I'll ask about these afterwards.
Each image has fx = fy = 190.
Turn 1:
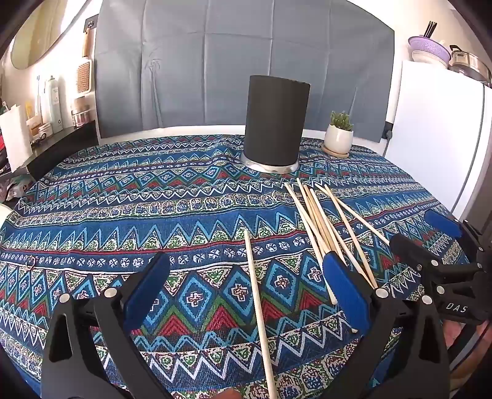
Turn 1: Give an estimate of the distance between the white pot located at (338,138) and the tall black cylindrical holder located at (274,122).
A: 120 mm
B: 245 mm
B
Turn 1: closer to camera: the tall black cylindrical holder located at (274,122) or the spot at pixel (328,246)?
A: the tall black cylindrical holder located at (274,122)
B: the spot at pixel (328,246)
B
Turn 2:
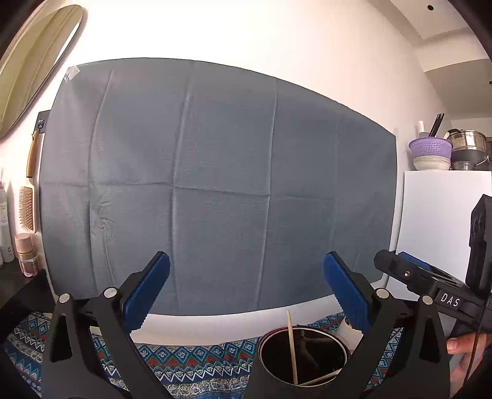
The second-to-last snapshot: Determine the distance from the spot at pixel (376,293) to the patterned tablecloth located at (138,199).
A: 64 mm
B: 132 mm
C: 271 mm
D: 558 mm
C
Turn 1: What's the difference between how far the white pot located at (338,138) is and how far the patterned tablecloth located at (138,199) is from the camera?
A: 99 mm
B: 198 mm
B
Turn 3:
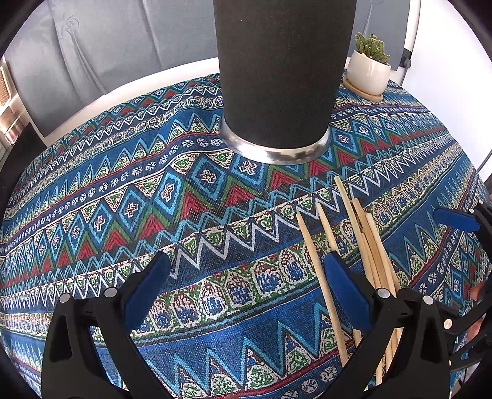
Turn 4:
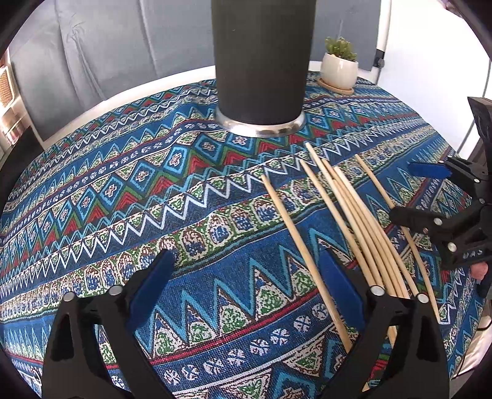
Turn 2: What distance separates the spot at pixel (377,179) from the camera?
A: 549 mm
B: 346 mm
A
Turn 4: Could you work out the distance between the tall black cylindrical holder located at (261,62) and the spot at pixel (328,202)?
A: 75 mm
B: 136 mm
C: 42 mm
B
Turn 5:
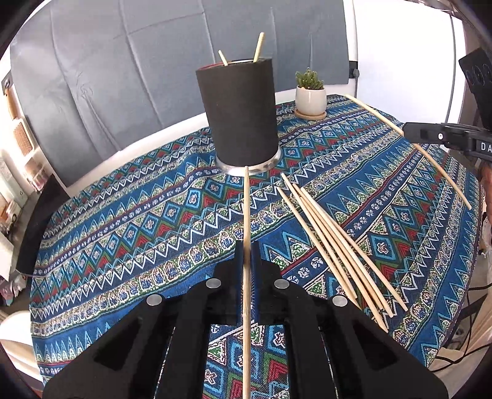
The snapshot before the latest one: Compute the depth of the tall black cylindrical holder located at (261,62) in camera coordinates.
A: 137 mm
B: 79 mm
A
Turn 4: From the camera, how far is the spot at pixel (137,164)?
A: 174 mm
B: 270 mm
A
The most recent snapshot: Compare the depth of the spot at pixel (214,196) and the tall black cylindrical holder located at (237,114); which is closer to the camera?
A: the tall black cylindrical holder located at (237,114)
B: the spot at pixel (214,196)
A
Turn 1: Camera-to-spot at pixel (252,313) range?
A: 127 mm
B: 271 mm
A
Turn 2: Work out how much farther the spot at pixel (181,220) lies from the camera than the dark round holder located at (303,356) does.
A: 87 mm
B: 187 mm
B
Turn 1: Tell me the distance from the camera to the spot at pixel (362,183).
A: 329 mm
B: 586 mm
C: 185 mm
A
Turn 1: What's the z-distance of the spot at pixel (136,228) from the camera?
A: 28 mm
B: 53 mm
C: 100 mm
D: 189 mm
D
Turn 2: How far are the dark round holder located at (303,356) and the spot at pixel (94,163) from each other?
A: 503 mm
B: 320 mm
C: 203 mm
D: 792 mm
A
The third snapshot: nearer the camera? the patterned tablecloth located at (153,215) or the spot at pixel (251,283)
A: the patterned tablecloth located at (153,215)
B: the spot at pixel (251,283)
B
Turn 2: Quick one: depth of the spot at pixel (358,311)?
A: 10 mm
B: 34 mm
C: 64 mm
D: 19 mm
C
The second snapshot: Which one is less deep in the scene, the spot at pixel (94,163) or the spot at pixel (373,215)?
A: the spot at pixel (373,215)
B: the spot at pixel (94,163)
B
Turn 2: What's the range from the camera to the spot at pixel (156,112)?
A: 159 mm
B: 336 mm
B
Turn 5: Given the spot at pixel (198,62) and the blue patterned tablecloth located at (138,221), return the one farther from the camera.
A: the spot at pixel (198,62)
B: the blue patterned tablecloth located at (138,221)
A
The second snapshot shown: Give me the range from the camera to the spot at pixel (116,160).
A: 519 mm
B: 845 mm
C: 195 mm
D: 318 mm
D
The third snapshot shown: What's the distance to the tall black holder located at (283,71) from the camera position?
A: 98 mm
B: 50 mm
A
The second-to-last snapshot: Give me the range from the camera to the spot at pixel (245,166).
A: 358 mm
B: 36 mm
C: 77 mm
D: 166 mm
D
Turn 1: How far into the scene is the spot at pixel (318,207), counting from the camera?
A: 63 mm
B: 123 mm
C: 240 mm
C
